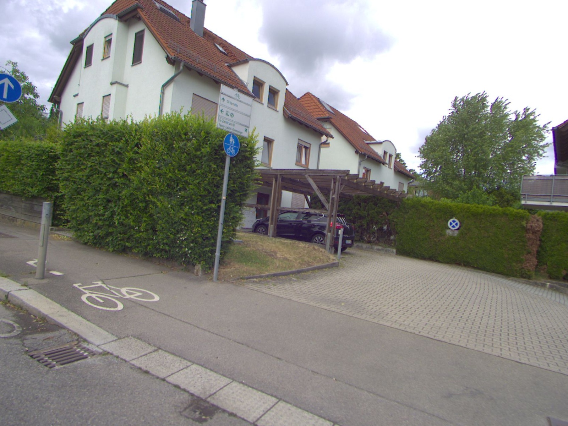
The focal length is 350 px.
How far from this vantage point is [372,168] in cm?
2686

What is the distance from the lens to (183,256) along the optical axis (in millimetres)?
7084

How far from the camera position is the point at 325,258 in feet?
33.3

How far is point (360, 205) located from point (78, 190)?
468 inches

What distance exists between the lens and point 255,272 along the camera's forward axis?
24.5 ft

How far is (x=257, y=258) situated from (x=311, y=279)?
1.46 m

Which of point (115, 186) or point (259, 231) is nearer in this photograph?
point (115, 186)

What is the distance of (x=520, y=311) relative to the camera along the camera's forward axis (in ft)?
24.0

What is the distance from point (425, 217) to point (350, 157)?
38.3ft

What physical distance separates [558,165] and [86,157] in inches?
905

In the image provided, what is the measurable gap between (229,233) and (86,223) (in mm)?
3975

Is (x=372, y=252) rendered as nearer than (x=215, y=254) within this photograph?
No

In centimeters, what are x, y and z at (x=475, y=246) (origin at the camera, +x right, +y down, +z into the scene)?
(729, 122, 1342)

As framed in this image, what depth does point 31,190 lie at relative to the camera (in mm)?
10220

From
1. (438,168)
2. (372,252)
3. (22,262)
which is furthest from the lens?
(438,168)

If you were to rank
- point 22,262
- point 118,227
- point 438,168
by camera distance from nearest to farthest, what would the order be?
1. point 22,262
2. point 118,227
3. point 438,168

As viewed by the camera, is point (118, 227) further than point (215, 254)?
Yes

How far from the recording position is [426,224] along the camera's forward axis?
14475 mm

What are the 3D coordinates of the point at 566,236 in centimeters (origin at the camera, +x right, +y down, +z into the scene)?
(989, 80, 1238)

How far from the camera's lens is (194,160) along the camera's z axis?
685cm

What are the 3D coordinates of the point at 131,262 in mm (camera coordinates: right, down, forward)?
(-3297, 1041, 7524)

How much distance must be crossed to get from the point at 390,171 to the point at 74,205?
25.3 metres

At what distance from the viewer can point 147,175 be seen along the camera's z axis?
7.14 metres
